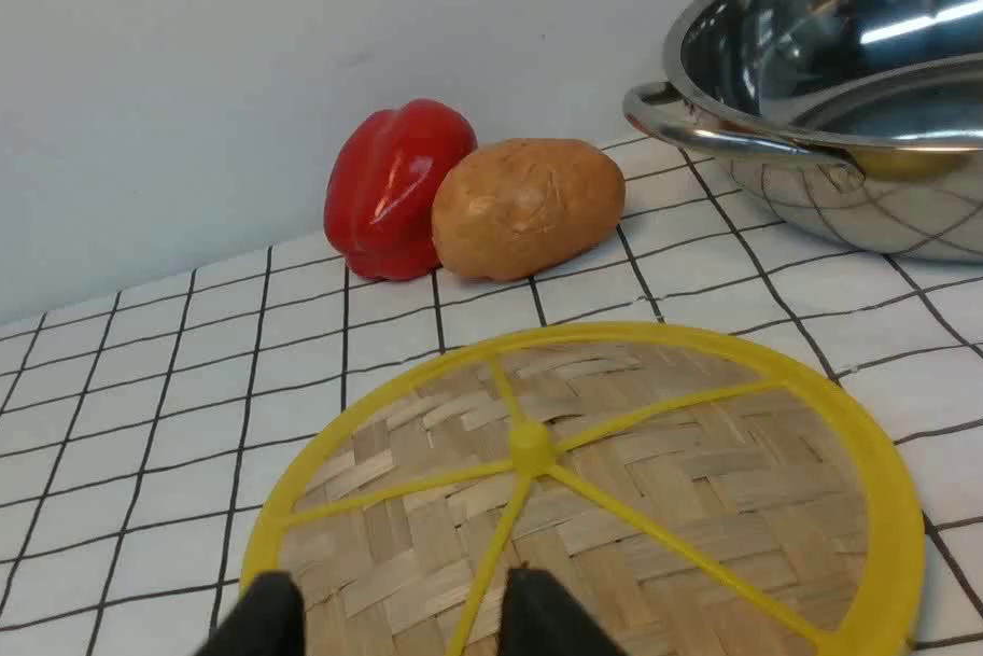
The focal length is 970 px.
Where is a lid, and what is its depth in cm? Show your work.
Location: (579, 517)
Edges: (246, 548), (924, 548)
Span in pixels = 924 - 246 = 678 px
Real span ≈ 21.7 cm
Depth = focal length × real span / span in pixels = 970 × 21.7 / 678 = 31.0 cm
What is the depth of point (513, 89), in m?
0.540
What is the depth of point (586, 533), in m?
0.295
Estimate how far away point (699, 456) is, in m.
0.315
